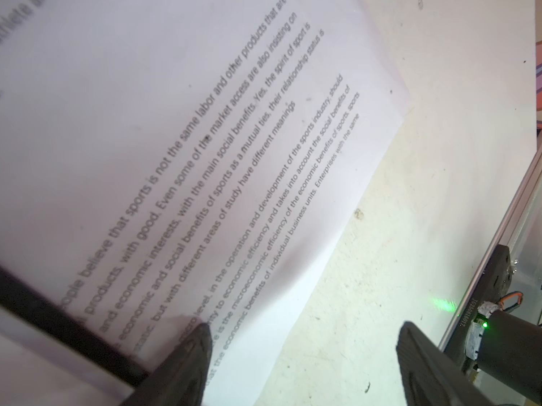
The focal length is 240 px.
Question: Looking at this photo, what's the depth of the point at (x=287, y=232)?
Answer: 11.3 cm

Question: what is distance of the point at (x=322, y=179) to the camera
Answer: 11.9 cm

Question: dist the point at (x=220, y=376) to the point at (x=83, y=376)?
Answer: 4.8 cm

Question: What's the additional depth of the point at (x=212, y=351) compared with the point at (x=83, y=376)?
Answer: 2.0 cm

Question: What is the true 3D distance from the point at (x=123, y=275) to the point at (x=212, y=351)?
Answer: 4.6 cm

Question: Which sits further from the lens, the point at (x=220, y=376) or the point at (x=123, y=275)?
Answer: the point at (x=220, y=376)

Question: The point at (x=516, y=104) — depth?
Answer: 22.9 cm

